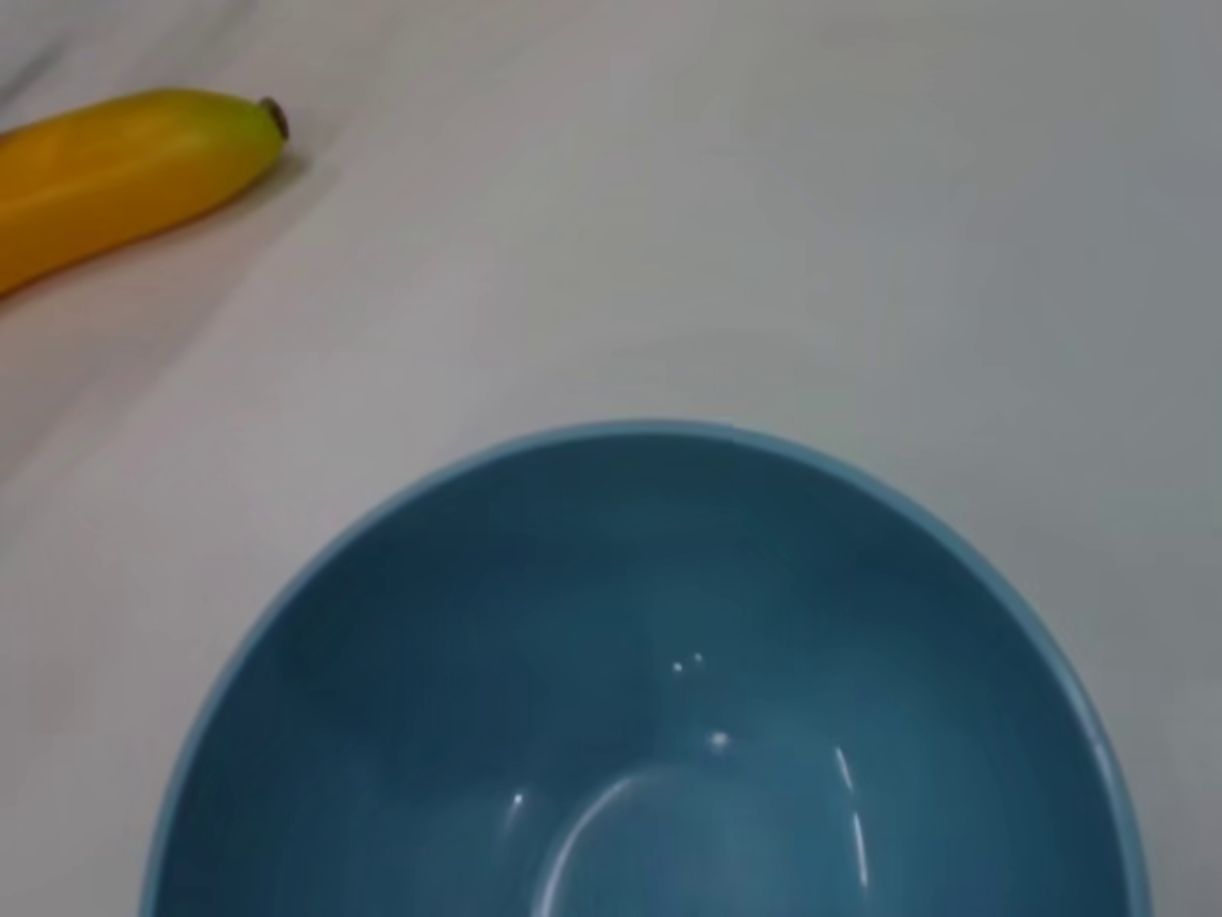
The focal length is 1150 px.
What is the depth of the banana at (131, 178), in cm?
32.7
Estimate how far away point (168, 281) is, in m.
0.35
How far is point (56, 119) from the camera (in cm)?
34.9
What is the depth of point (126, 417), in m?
0.33
